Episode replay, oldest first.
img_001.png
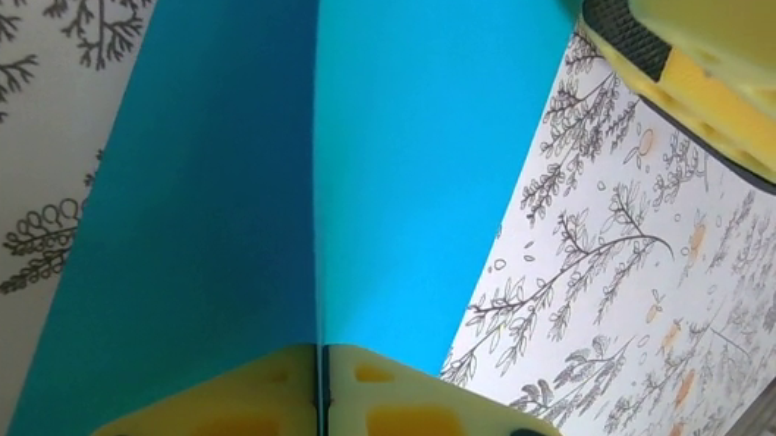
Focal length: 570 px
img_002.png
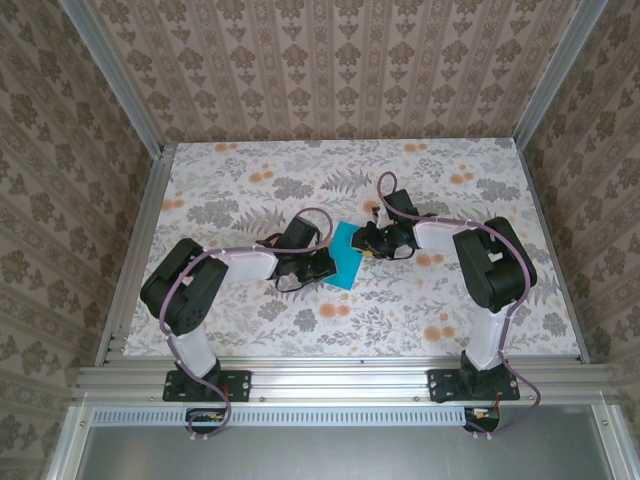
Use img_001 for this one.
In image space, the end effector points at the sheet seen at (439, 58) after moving up.
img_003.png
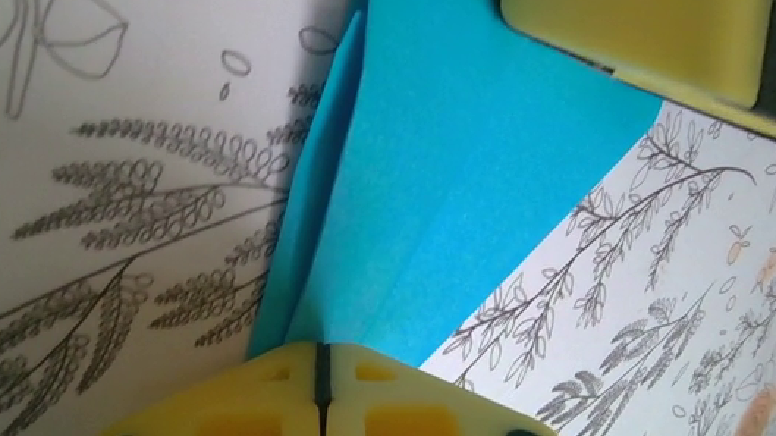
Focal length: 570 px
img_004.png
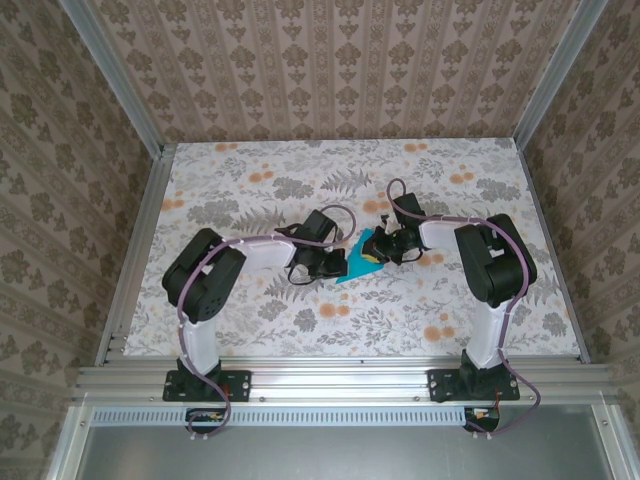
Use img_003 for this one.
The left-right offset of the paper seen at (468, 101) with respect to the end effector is 0.025 metres right.
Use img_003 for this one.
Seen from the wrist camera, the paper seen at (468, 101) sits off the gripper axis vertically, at 0.038 metres up.
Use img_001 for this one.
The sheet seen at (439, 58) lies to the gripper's right.
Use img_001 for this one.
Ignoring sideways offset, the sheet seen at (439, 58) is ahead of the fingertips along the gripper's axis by 0.036 metres.
